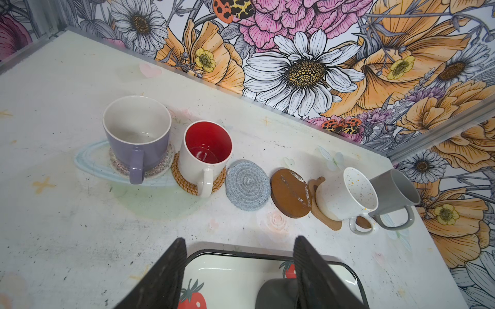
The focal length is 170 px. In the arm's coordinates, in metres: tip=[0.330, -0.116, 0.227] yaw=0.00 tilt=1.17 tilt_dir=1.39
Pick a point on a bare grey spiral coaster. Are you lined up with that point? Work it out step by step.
Bare grey spiral coaster: at (246, 179)
Going straight down, the gripper lands at: (180, 279)
Offset right in the picture ~ 0.103 m
Offset up in the picture ~ 0.167 m
Picture right, in the arm's axes = (cos(yaw), sin(yaw)) = (cos(0.00), sin(0.00)) = (1.000, 0.000)
Picture up, in the arm's axes = (-sin(yaw), cos(yaw)) = (0.000, 1.000)
Move = offset right * picture right + offset up * picture up = 0.103 * (1.000, 0.000) + 0.167 * (0.000, 1.000) = (0.103, 0.167) m
New position = tip + move = (0.330, -0.116) + (0.103, 0.167) = (0.433, 0.051) m
Length of the move = sqrt(0.103**2 + 0.167**2) = 0.196 m
Lined up (within 0.02 m)? 0.196 >= 0.02, so no
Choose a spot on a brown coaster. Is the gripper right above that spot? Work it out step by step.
Brown coaster: at (291, 197)
Going straight down, the gripper lands at: (180, 279)
Offset right in the picture ~ 0.212 m
Offset up in the picture ~ 0.144 m
Picture right, in the arm's axes = (cos(yaw), sin(yaw)) = (cos(0.00), sin(0.00)) = (1.000, 0.000)
Picture up, in the arm's axes = (-sin(yaw), cos(yaw)) = (0.000, 1.000)
Move = offset right * picture right + offset up * picture up = 0.212 * (1.000, 0.000) + 0.144 * (0.000, 1.000) = (0.212, 0.144) m
New position = tip + move = (0.330, -0.116) + (0.212, 0.144) = (0.542, 0.028) m
Length of the move = sqrt(0.212**2 + 0.144**2) = 0.256 m
Lined up (within 0.02 m)? 0.256 >= 0.02, so no
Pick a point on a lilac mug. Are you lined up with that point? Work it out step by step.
Lilac mug: at (136, 117)
Going straight down, the gripper lands at: (180, 279)
Offset right in the picture ~ -0.123 m
Offset up in the picture ~ 0.207 m
Picture right, in the arm's axes = (cos(yaw), sin(yaw)) = (cos(0.00), sin(0.00)) = (1.000, 0.000)
Picture up, in the arm's axes = (-sin(yaw), cos(yaw)) = (0.000, 1.000)
Move = offset right * picture right + offset up * picture up = -0.123 * (1.000, 0.000) + 0.207 * (0.000, 1.000) = (-0.123, 0.207) m
New position = tip + move = (0.330, -0.116) + (-0.123, 0.207) = (0.207, 0.091) m
Length of the move = sqrt((-0.123)**2 + 0.207**2) = 0.241 m
Lined up (within 0.02 m)? 0.241 >= 0.02, so no
